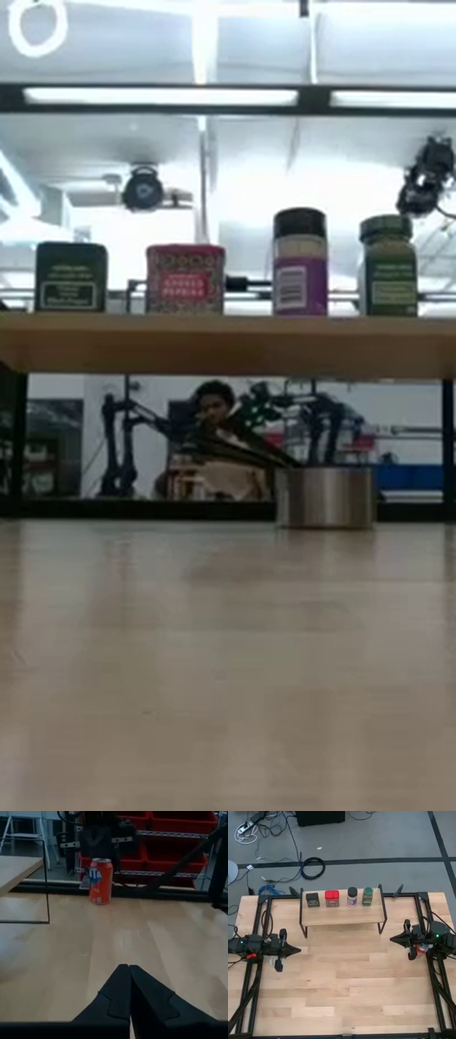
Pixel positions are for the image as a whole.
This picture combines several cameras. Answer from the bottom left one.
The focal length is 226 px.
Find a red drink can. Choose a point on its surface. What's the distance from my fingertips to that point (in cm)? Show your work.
Where the fingertips would meet: at (131, 976), depth ≈ 11.0 cm
Red drink can: at (100, 881), depth ≈ 63.1 cm
Forward = object depth − fingertip depth = 63.1 − 11.0 = 52.1 cm
Right of the fingertips ≈ -3.7 cm
Down from the fingertips ≈ -17.5 cm
Total distance = √(forward² + right² + down²) = √(52.1² + (-3.7)² + (-17.5)²) = 55.1 cm
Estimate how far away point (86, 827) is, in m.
0.53
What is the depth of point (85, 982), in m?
0.35
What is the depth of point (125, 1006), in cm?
6.6
